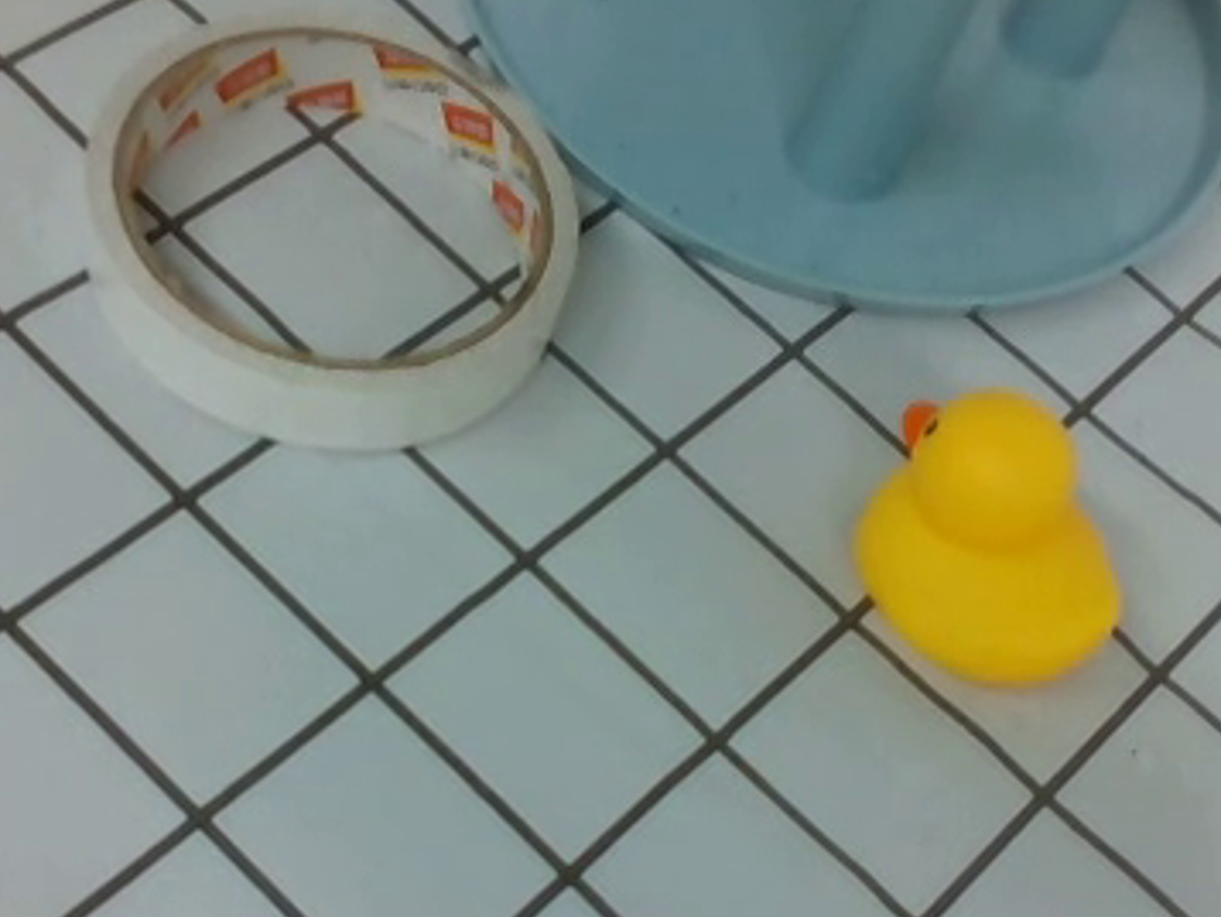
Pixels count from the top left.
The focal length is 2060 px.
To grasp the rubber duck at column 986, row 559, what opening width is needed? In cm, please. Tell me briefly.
Looks like 4.1 cm.

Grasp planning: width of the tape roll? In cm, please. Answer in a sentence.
I'd estimate 9.0 cm.

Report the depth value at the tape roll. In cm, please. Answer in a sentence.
I'd estimate 36.5 cm.

